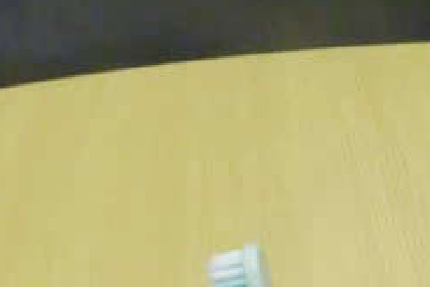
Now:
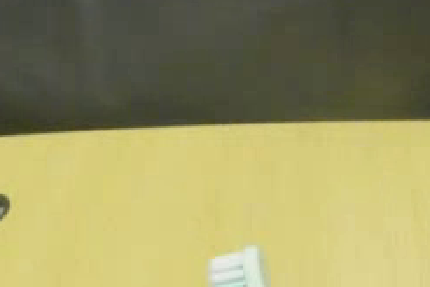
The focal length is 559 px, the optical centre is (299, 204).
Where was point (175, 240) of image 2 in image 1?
[129, 187]
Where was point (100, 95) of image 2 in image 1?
[46, 48]
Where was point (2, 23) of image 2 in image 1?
out of view
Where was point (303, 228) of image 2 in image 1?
[263, 164]
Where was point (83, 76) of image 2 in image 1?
[27, 29]
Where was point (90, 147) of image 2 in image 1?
[37, 101]
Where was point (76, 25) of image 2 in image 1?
out of view
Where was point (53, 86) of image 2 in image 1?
out of view
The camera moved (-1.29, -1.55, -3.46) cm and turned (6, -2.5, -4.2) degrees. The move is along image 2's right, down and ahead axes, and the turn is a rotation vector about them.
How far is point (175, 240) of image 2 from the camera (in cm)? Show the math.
Same point in image 1: (129, 187)
Lens distortion: too large to triangulate
Estimated depth ≈ 52.7 cm
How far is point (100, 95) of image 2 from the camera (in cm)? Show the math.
Same point in image 1: (46, 48)
Lens distortion: too large to triangulate
Estimated depth ≈ 78.2 cm
